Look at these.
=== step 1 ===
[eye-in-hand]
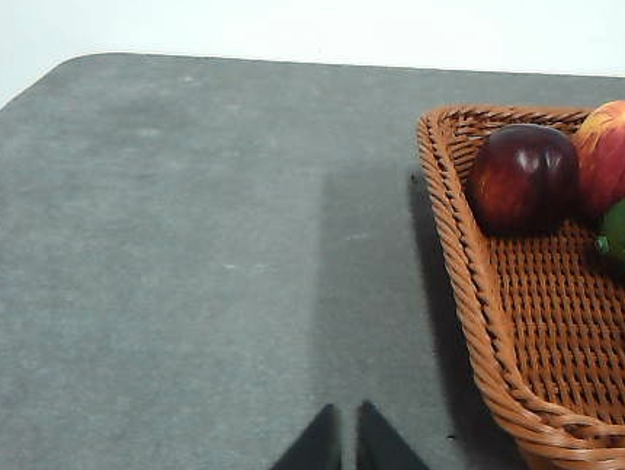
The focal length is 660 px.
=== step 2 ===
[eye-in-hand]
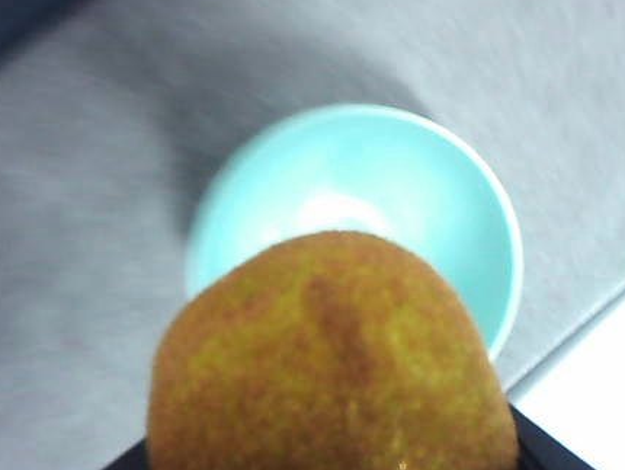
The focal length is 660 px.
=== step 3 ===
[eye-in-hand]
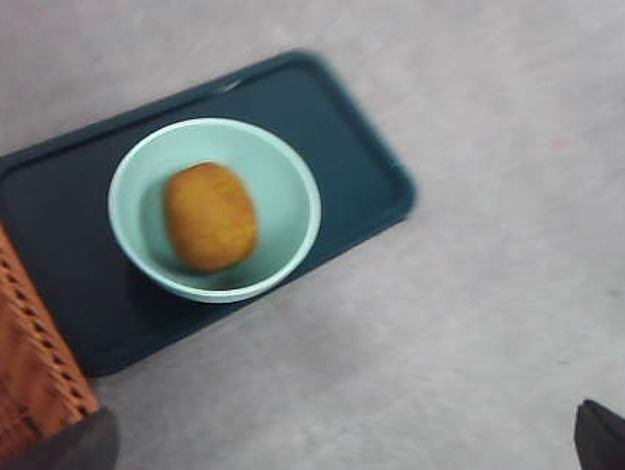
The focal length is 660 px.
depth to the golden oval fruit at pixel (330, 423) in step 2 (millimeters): 81
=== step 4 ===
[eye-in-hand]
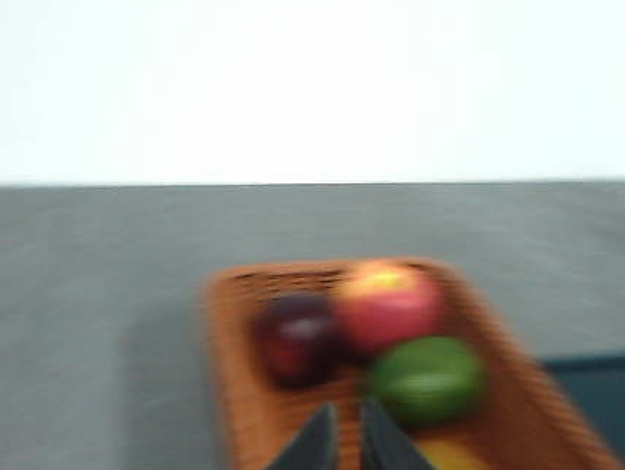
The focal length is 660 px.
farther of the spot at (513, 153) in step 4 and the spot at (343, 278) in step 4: spot at (513, 153) in step 4
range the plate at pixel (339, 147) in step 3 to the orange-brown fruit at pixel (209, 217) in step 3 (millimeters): 138
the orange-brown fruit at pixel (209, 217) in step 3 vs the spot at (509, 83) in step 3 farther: spot at (509, 83) in step 3
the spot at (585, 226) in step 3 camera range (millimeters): 506
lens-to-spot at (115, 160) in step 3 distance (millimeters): 467
